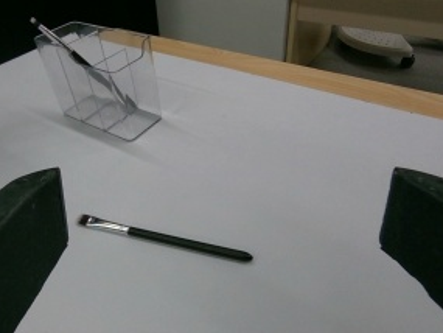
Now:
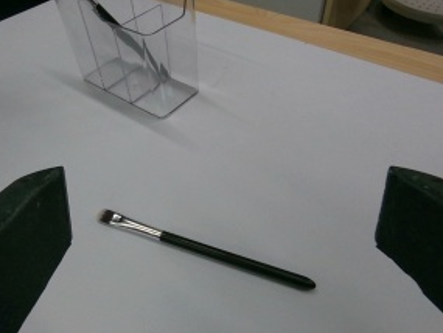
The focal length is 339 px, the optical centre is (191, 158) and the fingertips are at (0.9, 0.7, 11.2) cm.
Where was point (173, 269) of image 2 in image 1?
[139, 256]
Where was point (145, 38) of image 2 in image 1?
[111, 75]
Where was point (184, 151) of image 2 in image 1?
[149, 166]
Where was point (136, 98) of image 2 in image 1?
[108, 126]
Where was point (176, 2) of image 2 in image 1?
[138, 45]
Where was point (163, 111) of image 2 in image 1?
[132, 135]
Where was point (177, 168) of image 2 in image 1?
[144, 179]
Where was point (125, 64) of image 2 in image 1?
[98, 99]
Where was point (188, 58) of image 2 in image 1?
[151, 91]
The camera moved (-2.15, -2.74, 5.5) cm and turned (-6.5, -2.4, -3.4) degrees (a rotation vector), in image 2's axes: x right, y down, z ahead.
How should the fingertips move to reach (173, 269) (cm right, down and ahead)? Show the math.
Same point in image 1: (139, 256)
Lens distortion: small
Corrected for the turn = (139, 256) rotated by (6.5, 2.4, 3.4) degrees = (150, 212)
Parallax in y = 212 − 269 = -57 px
Pixels from centre = 212 − 158 = 54 px
Depth = (focal length × move down − pixels from centre × move ahead) ÷ parallax = (339 × (-2.74) − 54 × 5.5) ÷ (-57) = (-928.86 − 297) ÷ (-57) = -1225.86 ÷ (-57) = 21.5 cm
Right of the camera = (x − centre x) × depth ÷ focal length = (173 − 191) × 21.5 ÷ 339 = -1.1 cm
Down from the camera = (y − centre y) × depth ÷ focal length = (269 − 158) × 21.5 ÷ 339 = 7.0 cm
From the fingertips = (right, down, depth) − fingertips = (-1.1, 7.0, 21.5) − (0.9, 0.7, 11.2) = (-2.0, 6.3, 10.3) cm
Between the fingers? no
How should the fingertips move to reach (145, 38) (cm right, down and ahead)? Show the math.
Same point in image 1: (111, 75)
Lens distortion: small
Corrected for the turn = (111, 75) rotated by (6.5, 2.4, 3.4) degrees = (130, 29)
Parallax in x = 130 − 145 = -15 px
Pixels from centre = 130 − 191 = -61 px
Depth = (focal length × move right − pixels from centre × move ahead) ÷ parallax = (339 × (-2.15) − (-61) × 5.5) ÷ (-15) = (-728.85 − (-335.5)) ÷ (-15) = -393.35 ÷ (-15) = 26.2 cm
Right of the camera = (x − centre x) × depth ÷ focal length = (145 − 191) × 26.2 ÷ 339 = -3.6 cm
Down from the camera = (y − centre y) × depth ÷ focal length = (38 − 158) × 26.2 ÷ 339 = -9.3 cm
From the fingertips = (right, down, depth) − fingertips = (-3.6, -9.3, 26.2) − (0.9, 0.7, 11.2) = (-4.5, -10.0, 15.0) cm
Between the fingers? no
